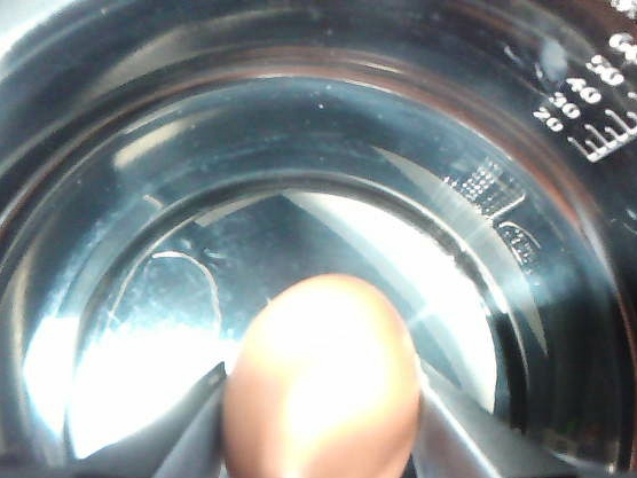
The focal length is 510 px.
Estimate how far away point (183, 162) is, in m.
0.163
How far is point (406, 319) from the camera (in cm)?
18.2
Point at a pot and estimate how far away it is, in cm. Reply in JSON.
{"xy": [83, 150], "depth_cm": 14.5}
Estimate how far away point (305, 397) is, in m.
0.101
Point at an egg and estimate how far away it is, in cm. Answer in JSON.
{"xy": [322, 401], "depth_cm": 10.1}
